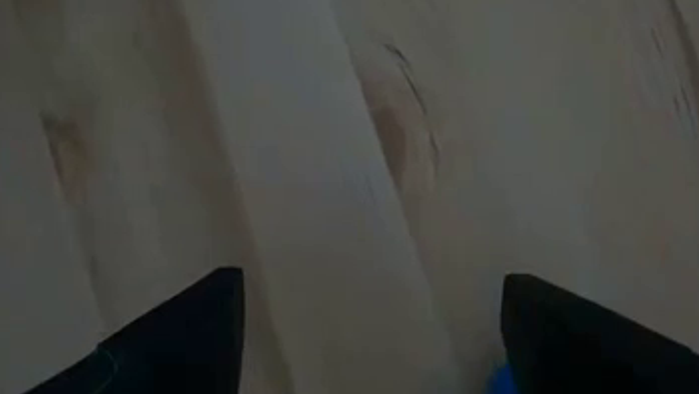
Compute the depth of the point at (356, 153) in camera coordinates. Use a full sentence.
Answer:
From the lens, the point at (356, 153) is about 18.3 cm away.
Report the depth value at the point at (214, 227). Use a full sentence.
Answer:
Measured from the camera, the point at (214, 227) is 18.3 cm away.
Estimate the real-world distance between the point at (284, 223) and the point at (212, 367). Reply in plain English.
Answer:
Straight-line distance, the point at (284, 223) to the point at (212, 367): 10.0 cm.
